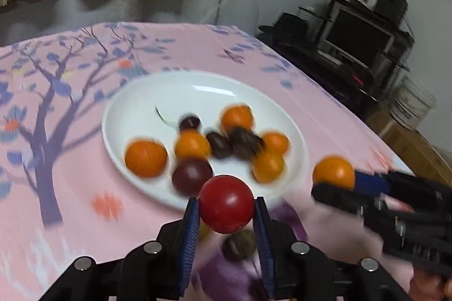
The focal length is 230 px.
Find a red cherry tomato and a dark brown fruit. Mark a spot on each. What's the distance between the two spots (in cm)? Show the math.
Red cherry tomato: pixel (225, 199), depth ~ 11.2 cm
Dark brown fruit: pixel (190, 175), depth ~ 20.2 cm
Offset in the image plane ~ 3.1 cm
Depth offset = 20.2 - 11.2 = 9.0 cm
Total distance = sqrt(offset in the image plane**2 + depth offset**2) = sqrt(3.1**2 + 9.0**2) = 9.5 cm
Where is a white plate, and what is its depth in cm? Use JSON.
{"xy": [202, 94], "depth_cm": 35.8}
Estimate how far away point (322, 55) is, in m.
1.104
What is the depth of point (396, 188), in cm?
15.8
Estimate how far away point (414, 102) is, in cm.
96.6
